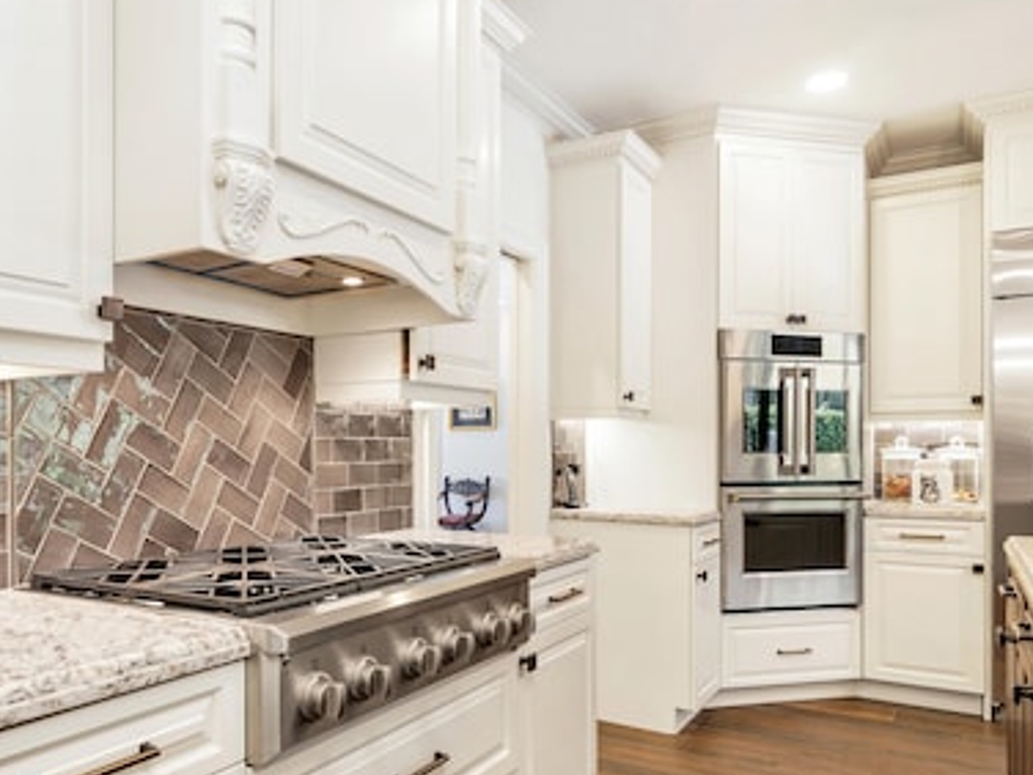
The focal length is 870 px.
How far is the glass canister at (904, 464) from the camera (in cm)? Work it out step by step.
Edges: (905, 435), (891, 501)
Actual size ≈ 35.8 cm
Size in the image = √((905 − 891)² + (501 − 435)²) = 67 px
Distance from the camera = focal length × actual size ÷ size in the image = 870 × 35.8 ÷ 67 = 464.9 cm
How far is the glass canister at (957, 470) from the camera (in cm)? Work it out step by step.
Edges: (957, 435), (957, 504)
Actual size ≈ 35.1 cm
Size in the image = 504 − 435 = 69 px
Distance from the camera = focal length × actual size ÷ size in the image = 870 × 35.1 ÷ 69 = 442.6 cm
